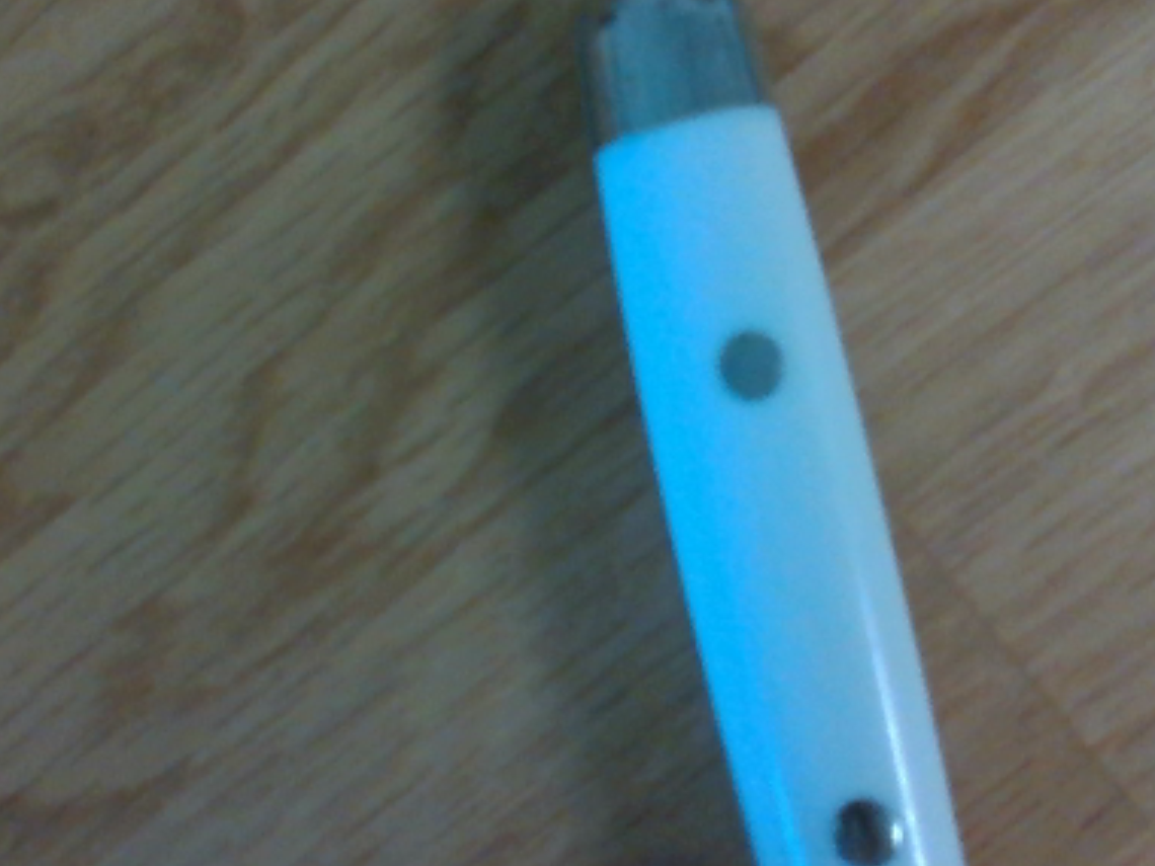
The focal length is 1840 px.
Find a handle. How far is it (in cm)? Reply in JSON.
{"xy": [782, 581], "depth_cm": 13.4}
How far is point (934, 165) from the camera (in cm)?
15.1
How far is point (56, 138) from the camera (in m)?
0.149
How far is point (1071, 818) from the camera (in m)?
0.148
